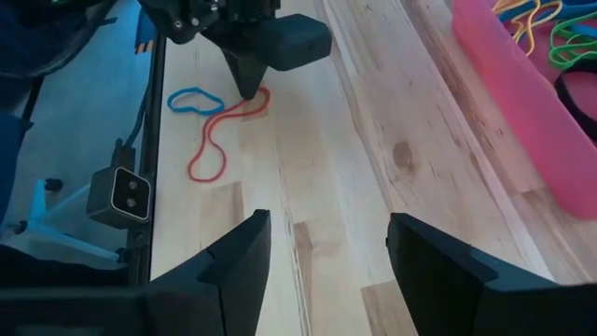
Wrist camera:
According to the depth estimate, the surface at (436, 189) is 25.1 centimetres from the camera.
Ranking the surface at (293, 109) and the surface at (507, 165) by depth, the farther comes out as the surface at (293, 109).
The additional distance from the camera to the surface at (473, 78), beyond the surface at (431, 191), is 4.0 centimetres.
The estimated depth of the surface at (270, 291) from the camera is 24.3 centimetres.
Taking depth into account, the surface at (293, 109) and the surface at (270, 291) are 18.0 centimetres apart.
